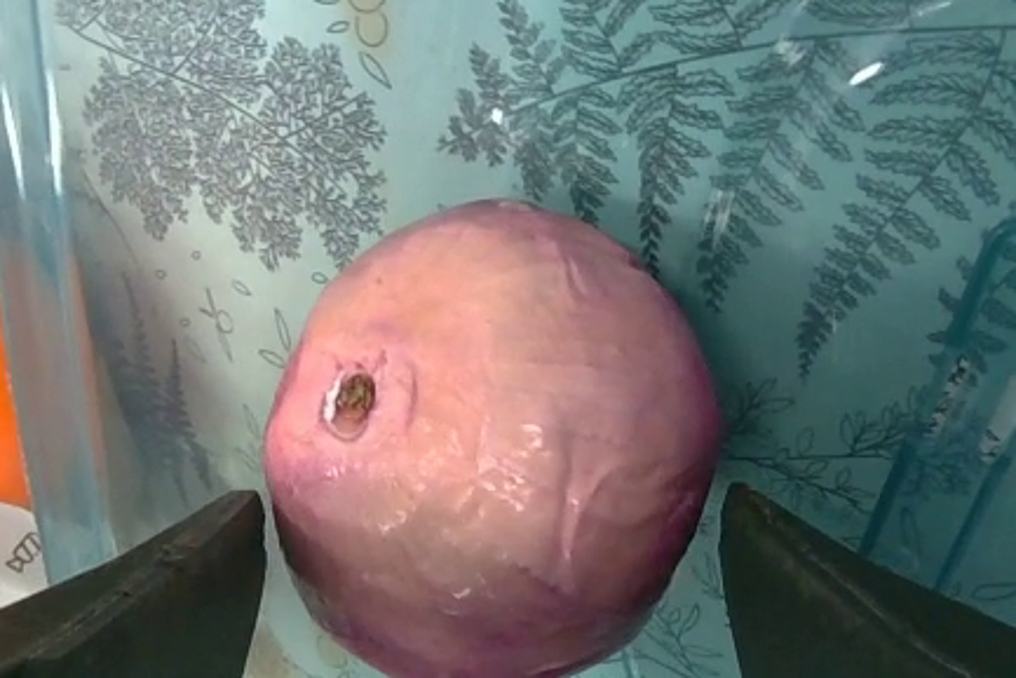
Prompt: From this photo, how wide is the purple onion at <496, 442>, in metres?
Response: 0.062 metres

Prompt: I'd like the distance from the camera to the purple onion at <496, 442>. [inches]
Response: 4.5 inches

